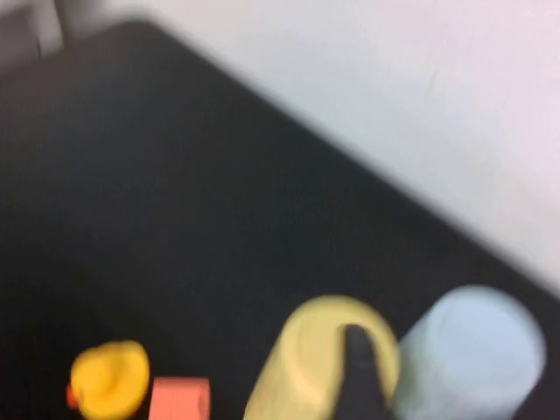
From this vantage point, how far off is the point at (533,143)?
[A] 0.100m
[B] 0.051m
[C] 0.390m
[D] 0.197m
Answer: C
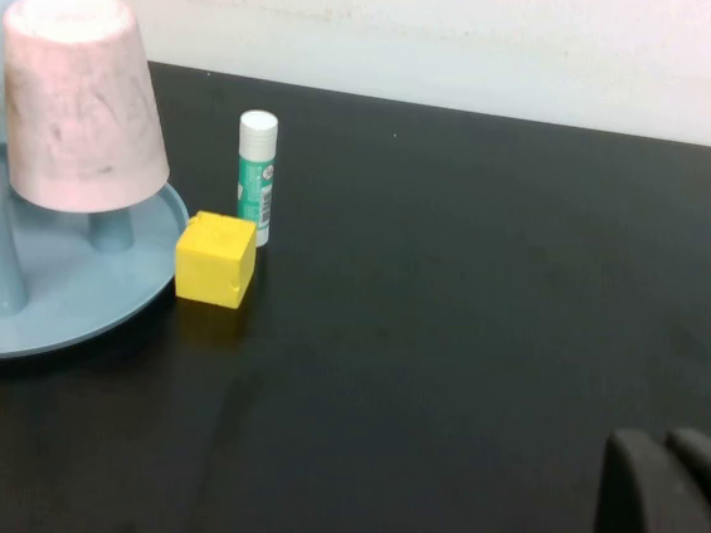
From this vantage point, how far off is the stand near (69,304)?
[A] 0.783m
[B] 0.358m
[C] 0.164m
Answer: B
